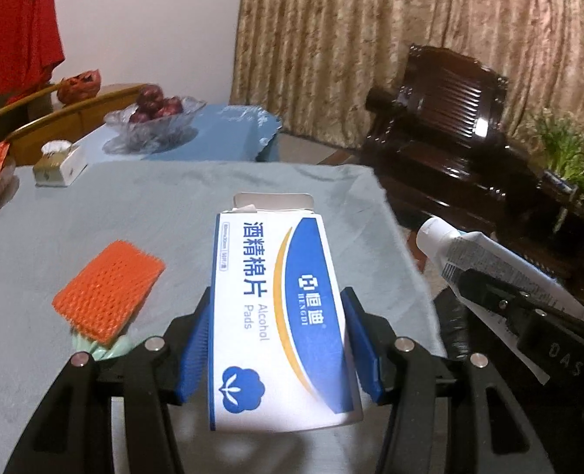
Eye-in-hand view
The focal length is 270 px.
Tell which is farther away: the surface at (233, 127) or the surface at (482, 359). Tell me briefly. The surface at (233, 127), I'd say.
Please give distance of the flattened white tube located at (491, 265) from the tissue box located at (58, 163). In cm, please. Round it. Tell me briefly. About 66 cm.
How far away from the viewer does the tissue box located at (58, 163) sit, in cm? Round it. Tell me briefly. Close to 37 cm.
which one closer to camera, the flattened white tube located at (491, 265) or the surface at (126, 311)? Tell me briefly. Pretty sure it's the flattened white tube located at (491, 265).
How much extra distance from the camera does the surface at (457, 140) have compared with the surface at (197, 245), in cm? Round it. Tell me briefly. The surface at (457, 140) is farther by 106 cm.
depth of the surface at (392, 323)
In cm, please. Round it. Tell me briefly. That's 25 cm.
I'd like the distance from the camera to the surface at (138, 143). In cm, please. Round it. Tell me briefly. It's roughly 53 cm from the lens.
